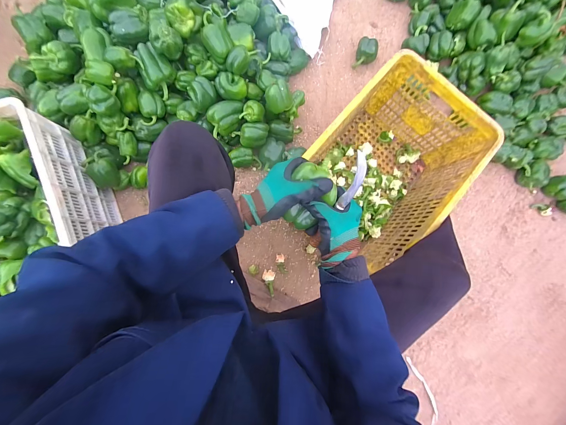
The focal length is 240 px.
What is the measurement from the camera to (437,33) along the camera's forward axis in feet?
2.752

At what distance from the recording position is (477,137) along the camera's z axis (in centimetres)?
65.4

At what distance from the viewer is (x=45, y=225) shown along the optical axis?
0.547 metres

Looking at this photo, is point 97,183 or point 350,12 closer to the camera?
point 97,183

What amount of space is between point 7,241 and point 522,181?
1535 millimetres

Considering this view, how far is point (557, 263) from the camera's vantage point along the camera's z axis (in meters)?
0.906

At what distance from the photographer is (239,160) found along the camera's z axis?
0.800m

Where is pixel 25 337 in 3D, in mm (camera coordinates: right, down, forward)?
(-195, 95, 186)

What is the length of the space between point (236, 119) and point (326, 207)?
19.45 inches

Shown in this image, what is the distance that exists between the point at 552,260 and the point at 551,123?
0.502 metres

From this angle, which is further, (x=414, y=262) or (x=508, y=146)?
(x=508, y=146)

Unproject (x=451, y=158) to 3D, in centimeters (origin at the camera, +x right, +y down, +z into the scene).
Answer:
(52.1, -16.7, 75.8)

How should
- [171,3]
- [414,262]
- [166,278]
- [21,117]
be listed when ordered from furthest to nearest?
1. [171,3]
2. [21,117]
3. [414,262]
4. [166,278]

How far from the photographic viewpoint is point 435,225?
574 millimetres

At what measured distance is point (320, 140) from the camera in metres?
0.574

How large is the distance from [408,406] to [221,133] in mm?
763

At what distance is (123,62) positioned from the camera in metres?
0.636

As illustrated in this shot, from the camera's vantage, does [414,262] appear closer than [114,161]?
Yes

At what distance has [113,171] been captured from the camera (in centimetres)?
72.1

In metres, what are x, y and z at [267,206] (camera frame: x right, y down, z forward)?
(-0.023, -0.009, 0.363)

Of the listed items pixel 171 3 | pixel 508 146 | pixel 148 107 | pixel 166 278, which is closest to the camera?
pixel 166 278

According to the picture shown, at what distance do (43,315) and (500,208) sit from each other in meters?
1.221

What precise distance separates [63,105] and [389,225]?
986 millimetres
